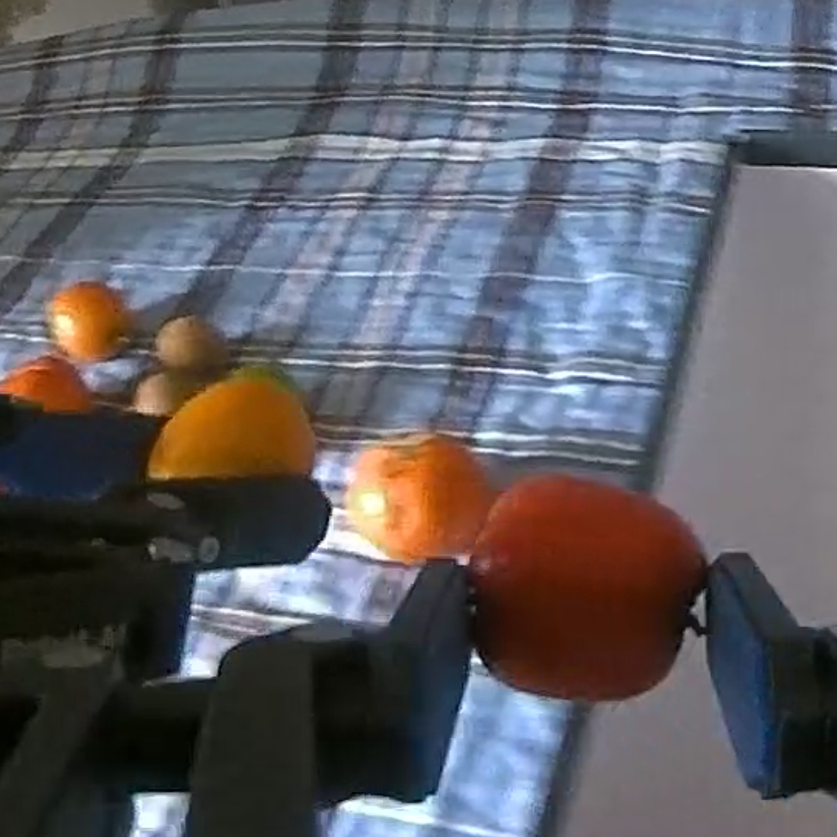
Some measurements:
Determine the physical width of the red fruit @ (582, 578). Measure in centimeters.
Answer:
2.8 cm
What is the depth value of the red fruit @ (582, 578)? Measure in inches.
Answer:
5.3 in
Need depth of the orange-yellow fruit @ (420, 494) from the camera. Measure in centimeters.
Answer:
31.1 cm
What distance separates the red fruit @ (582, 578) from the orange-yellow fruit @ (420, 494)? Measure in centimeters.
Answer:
18.2 cm
